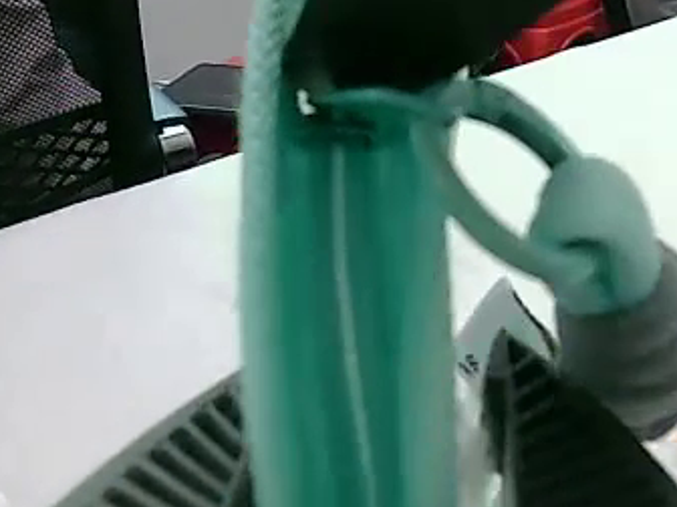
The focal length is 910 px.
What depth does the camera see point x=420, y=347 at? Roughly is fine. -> ~10 cm
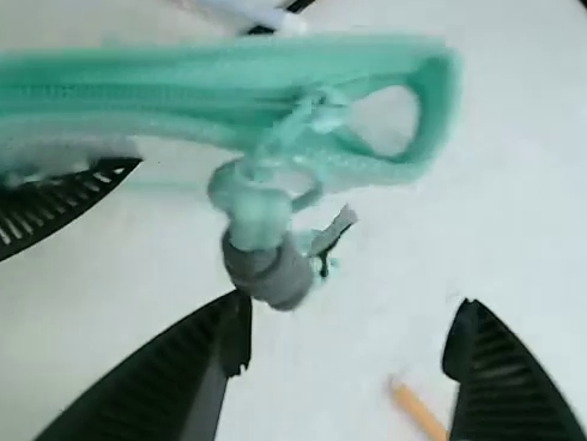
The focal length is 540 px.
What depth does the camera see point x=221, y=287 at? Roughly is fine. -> ~33 cm
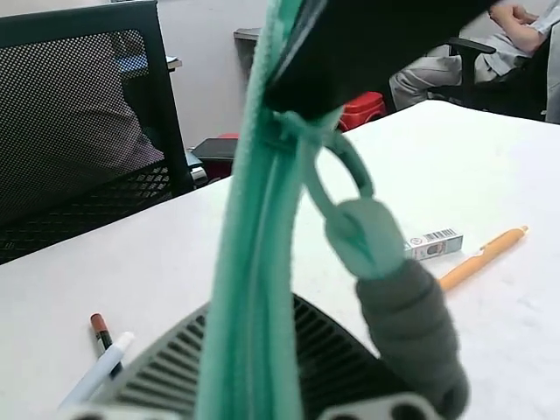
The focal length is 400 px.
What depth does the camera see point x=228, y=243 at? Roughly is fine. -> ~9 cm
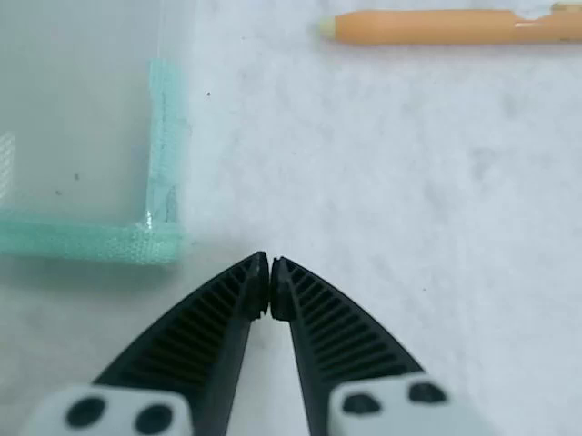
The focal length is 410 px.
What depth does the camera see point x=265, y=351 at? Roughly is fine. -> ~16 cm
